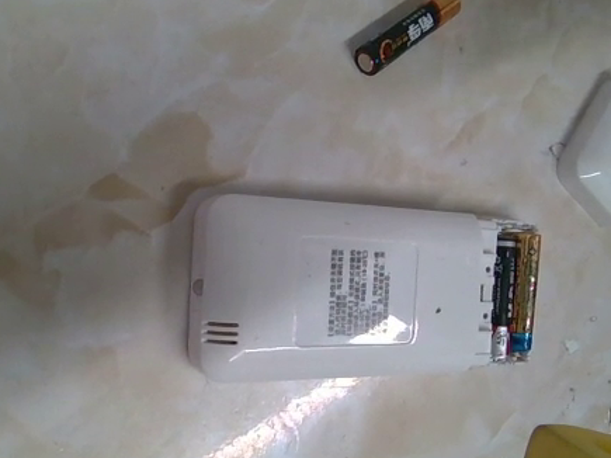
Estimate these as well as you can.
Q: Estimate depth: the surface at (276, 363).
A: 15.4 cm.
Q: What's the distance from my viewpoint to the surface at (260, 214)?
A: 15.5 cm.
Q: How far is the surface at (276, 363) from the surface at (9, 285)?
A: 7.5 cm.
Q: Can you tell if the surface at (603, 200) is more than 44 cm away from the camera?
A: No.
Q: Give the depth of the surface at (9, 285) relative to the camera.
A: 13.8 cm.
